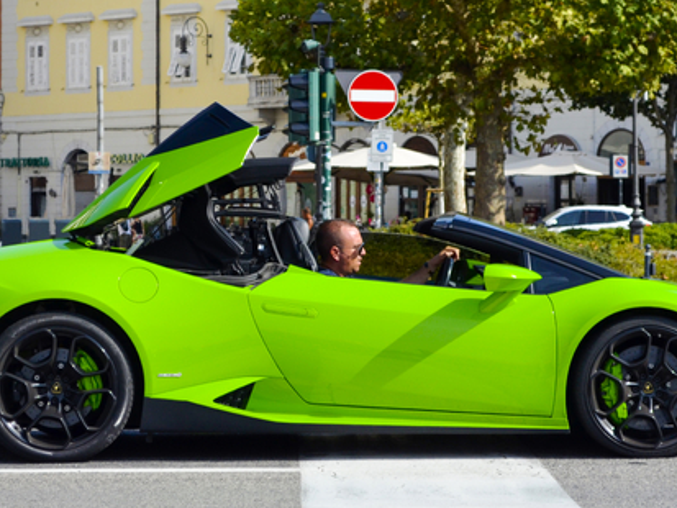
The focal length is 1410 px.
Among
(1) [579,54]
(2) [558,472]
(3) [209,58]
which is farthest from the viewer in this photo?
(3) [209,58]

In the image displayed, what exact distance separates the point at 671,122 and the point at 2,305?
33902mm

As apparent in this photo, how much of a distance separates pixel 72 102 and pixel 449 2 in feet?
101

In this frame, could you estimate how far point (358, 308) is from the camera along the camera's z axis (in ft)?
21.5

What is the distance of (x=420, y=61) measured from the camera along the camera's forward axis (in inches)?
971

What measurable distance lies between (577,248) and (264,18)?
394 inches

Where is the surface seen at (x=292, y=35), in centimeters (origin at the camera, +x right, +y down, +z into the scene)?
(-82, -393, 2536)

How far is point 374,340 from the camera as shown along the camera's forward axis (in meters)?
6.53

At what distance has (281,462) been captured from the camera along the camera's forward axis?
22.1 feet

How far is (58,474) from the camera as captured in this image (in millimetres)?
6418

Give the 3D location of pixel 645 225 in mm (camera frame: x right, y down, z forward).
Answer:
(6865, -642, 31424)

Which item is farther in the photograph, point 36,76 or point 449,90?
point 36,76

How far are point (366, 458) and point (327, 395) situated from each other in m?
0.47

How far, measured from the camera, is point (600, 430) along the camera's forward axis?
658 centimetres

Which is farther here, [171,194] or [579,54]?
[579,54]

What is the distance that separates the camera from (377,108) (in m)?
15.7

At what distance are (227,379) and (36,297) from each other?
3.14 feet

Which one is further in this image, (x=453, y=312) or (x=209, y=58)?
(x=209, y=58)

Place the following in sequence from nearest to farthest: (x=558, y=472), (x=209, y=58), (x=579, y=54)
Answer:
(x=558, y=472) < (x=579, y=54) < (x=209, y=58)

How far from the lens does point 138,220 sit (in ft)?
22.5

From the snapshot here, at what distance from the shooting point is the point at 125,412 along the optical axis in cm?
651

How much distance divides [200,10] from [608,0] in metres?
29.0

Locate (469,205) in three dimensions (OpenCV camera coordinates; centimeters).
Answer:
(403, -149, 4330)
